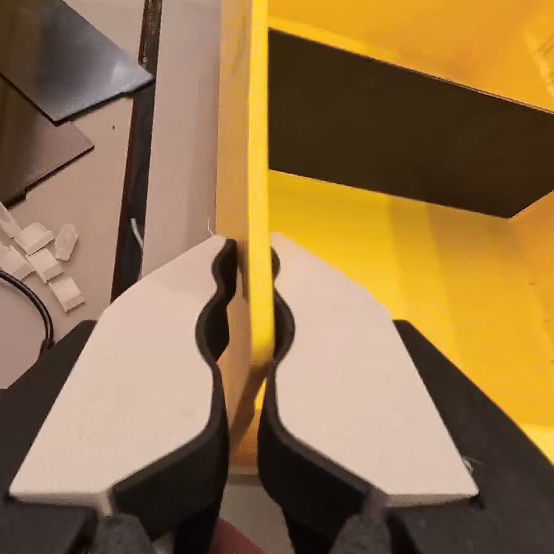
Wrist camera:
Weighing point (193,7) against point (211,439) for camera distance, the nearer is point (211,439).
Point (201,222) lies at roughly 250 millimeters from the camera.
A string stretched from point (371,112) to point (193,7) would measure 196 millimeters.
